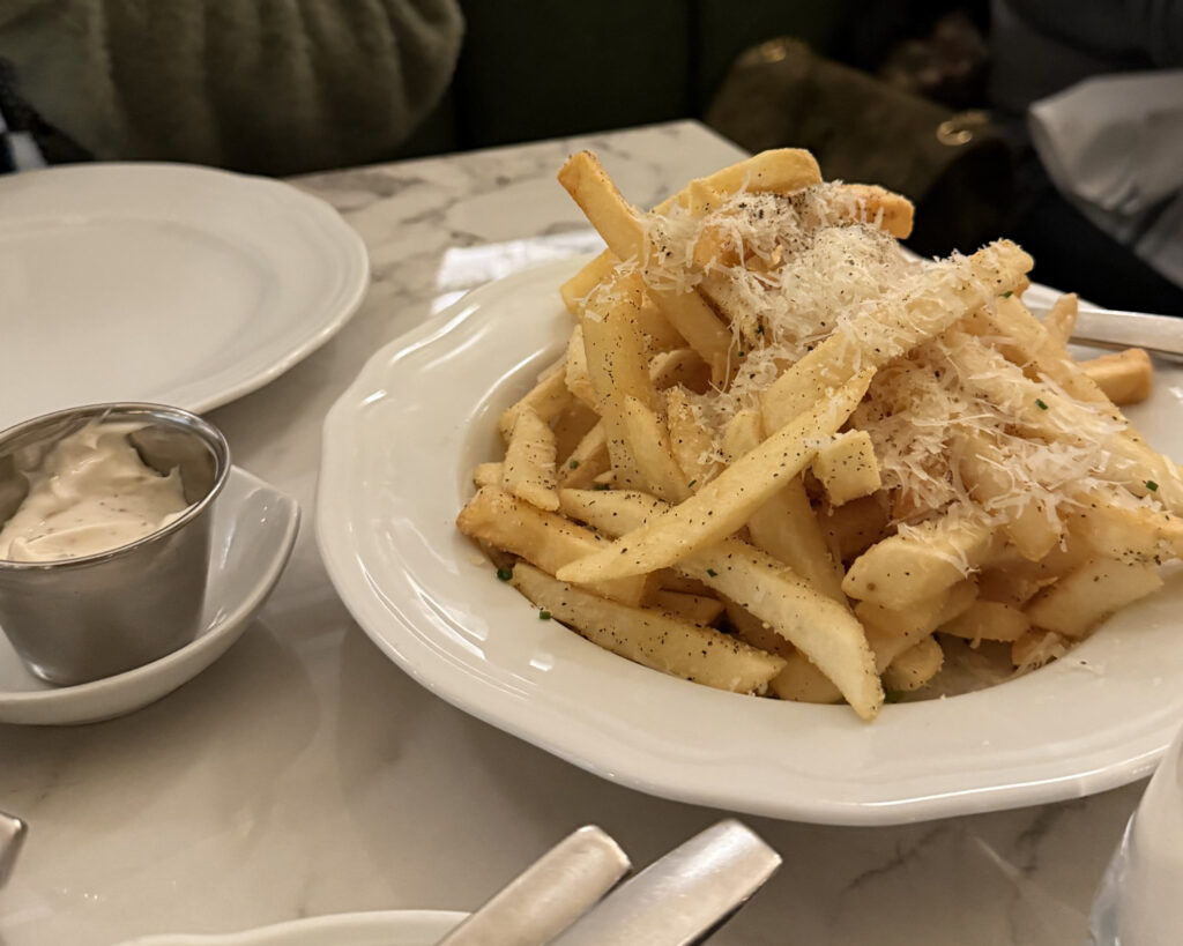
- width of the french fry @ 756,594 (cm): 1.3
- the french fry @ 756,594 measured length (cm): 8.8
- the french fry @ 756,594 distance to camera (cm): 37.7
